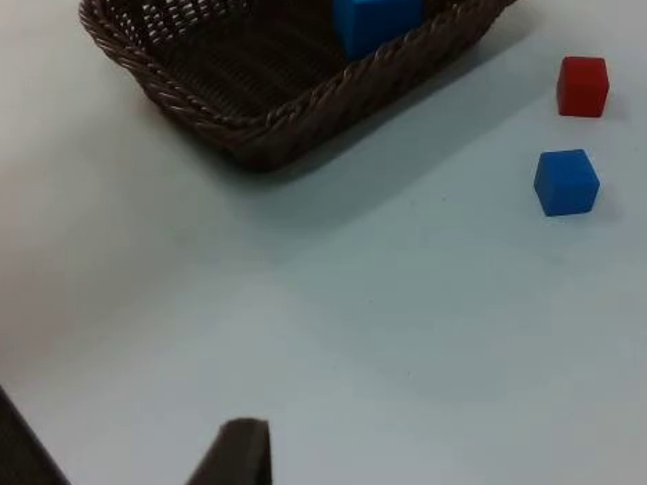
How far is the big cube at (378, 2) from where the picture was taken? Reply in plain English.
Seen from the camera, the big cube at (378, 2) lies at a depth of 57.4 centimetres.
What's the camera depth reading for the red cube at (584, 86)? Reply in plain English.
Seen from the camera, the red cube at (584, 86) lies at a depth of 57.7 centimetres.
in the picture how much farther away point (270, 71) is than point (498, 306)
Reply in plain English.
Along the optical axis, point (270, 71) is offset behind point (498, 306) by 12.5 centimetres.
the depth at the small blue cube at (566, 181)? Reply in plain English.
In camera coordinates, the small blue cube at (566, 181) has a depth of 51.5 centimetres.
Tell me the distance from the camera to the basket at (212, 60). Reply in plain English.
The depth of the basket at (212, 60) is 61.8 centimetres.
how much farther is point (469, 209) compared to point (626, 484)
Reply in plain English.
Depth-wise, point (469, 209) exceeds point (626, 484) by 12.2 centimetres.
Quick one: depth of point (296, 469)? Reply in plain English.
The estimated depth of point (296, 469) from the camera is 41.5 centimetres.
distance the big cube at (378, 2) and the red cube at (584, 86)
Reply in plain English.
Between the big cube at (378, 2) and the red cube at (584, 86), the distance is 15.0 centimetres.
